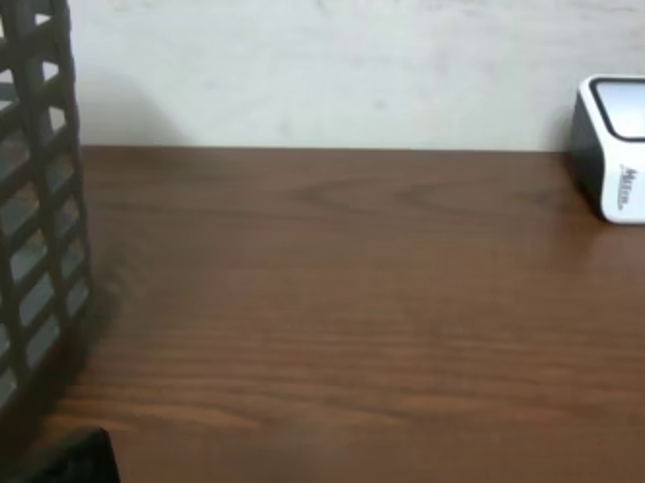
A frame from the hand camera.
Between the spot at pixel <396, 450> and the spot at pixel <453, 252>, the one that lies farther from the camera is the spot at pixel <453, 252>.
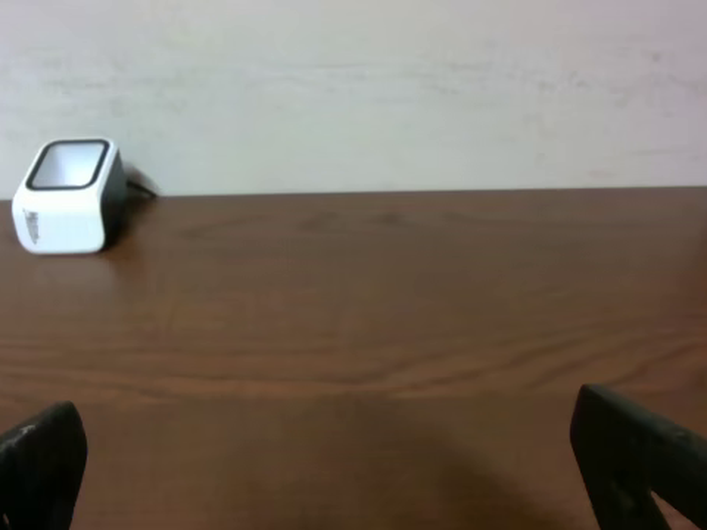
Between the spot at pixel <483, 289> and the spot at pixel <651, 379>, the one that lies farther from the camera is the spot at pixel <483, 289>.
